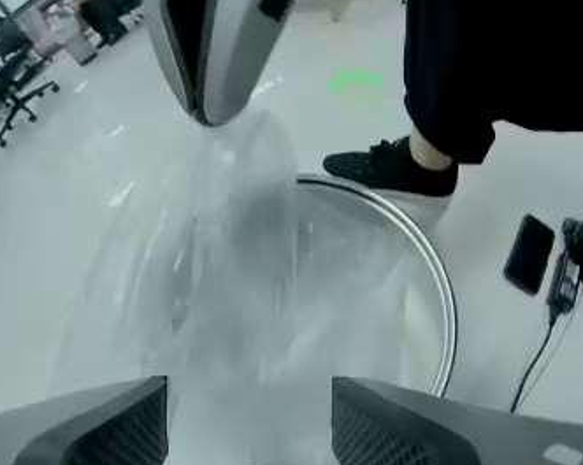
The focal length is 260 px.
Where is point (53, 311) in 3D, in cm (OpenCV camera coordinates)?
(-66.4, 21.7, 54.4)

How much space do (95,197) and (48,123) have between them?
1.164m

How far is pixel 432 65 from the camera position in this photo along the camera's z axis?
30.8cm

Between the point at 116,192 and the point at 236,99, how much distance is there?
2.584 feet

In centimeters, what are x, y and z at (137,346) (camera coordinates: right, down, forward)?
(-32.4, 24.5, 47.3)

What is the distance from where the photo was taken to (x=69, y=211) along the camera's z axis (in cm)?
73.0

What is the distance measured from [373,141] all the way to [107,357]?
822mm

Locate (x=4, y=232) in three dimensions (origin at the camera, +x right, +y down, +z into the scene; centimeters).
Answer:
(-126.8, -2.9, 77.6)

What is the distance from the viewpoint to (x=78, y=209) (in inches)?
28.43

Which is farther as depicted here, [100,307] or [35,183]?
[35,183]

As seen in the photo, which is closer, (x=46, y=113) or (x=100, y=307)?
(x=100, y=307)

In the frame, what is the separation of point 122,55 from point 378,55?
170.9cm

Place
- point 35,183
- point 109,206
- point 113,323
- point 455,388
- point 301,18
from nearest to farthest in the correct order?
point 455,388
point 113,323
point 109,206
point 35,183
point 301,18

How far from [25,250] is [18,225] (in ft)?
0.685

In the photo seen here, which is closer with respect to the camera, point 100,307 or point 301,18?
point 100,307

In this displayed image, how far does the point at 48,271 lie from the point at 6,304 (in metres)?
0.259

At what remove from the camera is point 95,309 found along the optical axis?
1.741ft

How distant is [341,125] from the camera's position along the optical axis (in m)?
0.703

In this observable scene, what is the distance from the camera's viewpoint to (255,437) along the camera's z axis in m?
0.367

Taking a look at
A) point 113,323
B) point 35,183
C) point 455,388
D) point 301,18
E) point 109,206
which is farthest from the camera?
point 301,18

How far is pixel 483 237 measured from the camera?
0.497 m

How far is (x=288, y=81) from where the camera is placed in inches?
33.35

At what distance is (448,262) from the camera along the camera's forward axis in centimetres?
48.7
